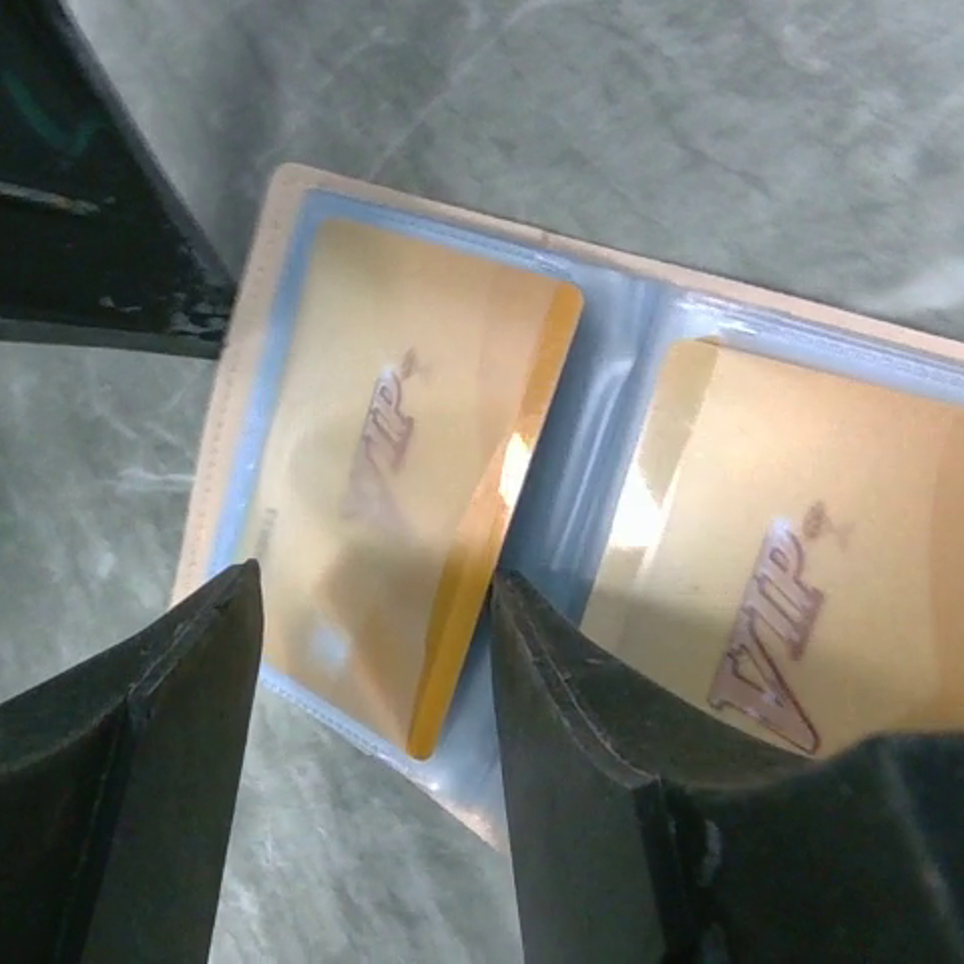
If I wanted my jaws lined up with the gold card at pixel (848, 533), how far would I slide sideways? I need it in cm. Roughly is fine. Close to 7 cm to the right.
